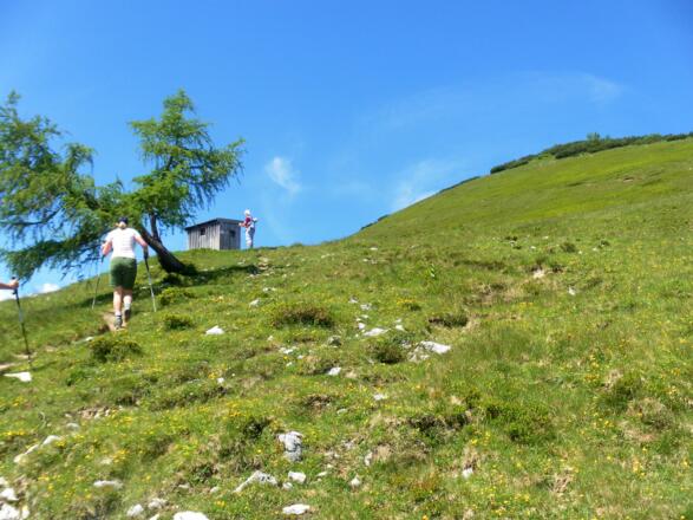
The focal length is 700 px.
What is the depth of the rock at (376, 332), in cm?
720.0
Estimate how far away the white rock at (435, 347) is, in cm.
620.0
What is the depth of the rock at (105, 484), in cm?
400.0
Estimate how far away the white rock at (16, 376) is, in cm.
815.0
